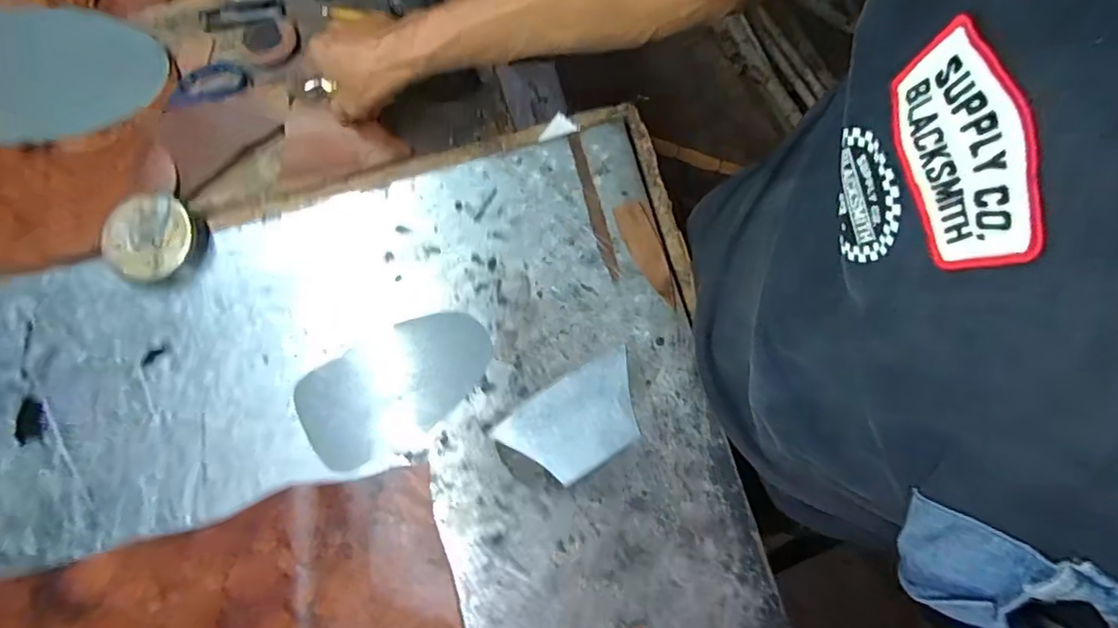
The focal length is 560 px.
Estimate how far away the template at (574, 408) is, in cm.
46.1
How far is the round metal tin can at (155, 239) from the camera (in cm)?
48.6
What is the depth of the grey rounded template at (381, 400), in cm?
47.2
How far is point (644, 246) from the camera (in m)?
0.485
